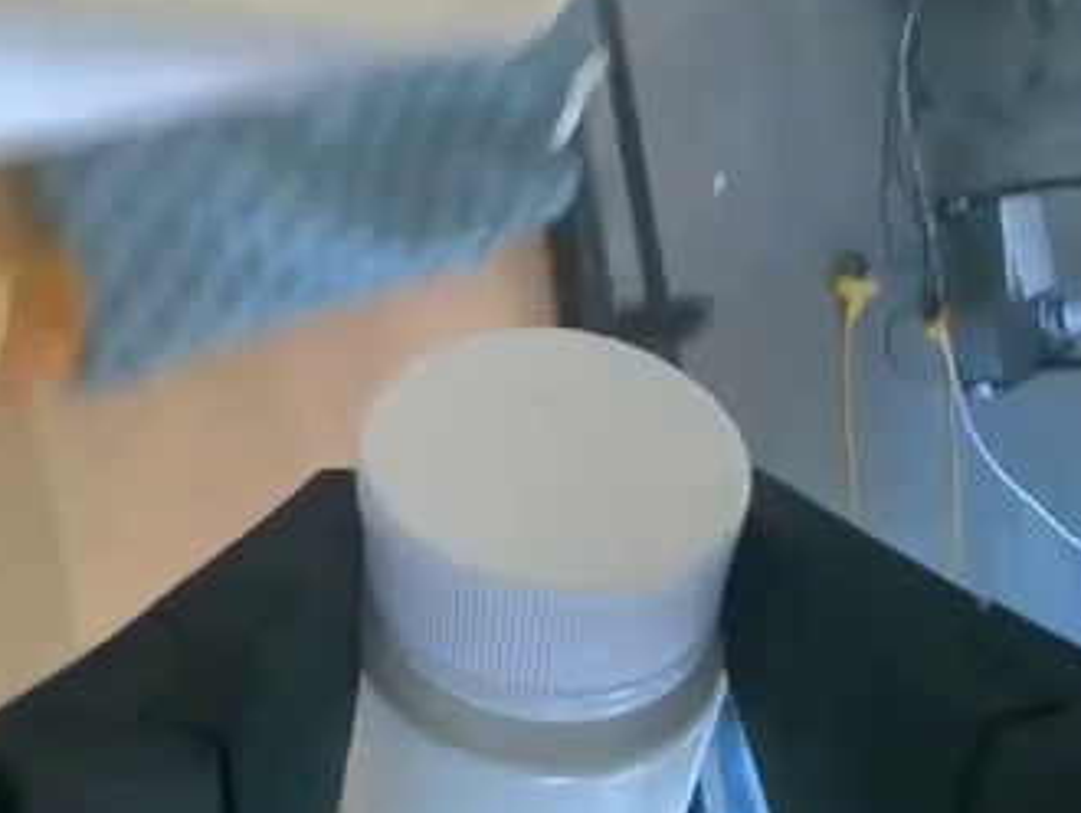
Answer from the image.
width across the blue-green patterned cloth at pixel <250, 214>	0.070 meters.
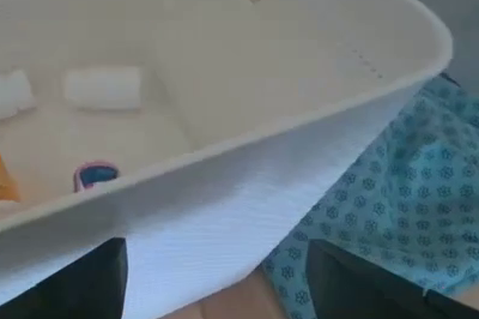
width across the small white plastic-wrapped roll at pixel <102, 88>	0.038 meters.
